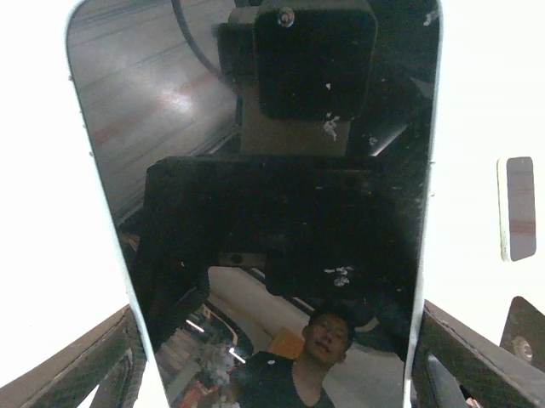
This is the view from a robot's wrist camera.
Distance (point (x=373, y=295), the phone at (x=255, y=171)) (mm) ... 41
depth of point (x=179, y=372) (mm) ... 88
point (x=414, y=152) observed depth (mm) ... 72
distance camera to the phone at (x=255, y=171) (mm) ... 75
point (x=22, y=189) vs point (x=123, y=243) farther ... point (x=22, y=189)
